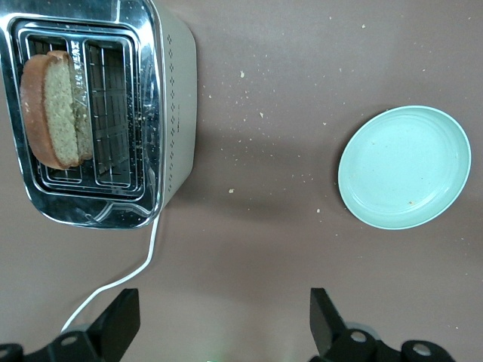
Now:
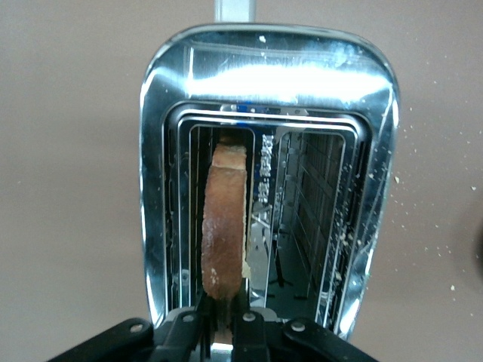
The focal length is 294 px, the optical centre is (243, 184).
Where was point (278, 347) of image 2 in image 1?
on the gripper
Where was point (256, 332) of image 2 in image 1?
on the gripper
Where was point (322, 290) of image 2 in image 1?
[130, 157]
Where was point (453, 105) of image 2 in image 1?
[300, 53]
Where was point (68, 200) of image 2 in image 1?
[8, 129]
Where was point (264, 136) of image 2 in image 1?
[72, 42]
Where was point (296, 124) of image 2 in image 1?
[91, 35]
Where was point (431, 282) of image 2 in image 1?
[301, 206]
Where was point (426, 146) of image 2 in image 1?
[283, 87]
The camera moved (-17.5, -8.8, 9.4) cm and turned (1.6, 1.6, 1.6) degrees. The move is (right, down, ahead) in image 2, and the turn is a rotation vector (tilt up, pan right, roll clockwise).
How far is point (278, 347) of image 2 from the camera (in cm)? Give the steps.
Match in image 1: it moves with the camera, so can't triangulate
Depth by eye ≈ 10.7 cm
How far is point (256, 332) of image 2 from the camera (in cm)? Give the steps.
Match in image 1: it moves with the camera, so can't triangulate
Depth by eye ≈ 10.7 cm
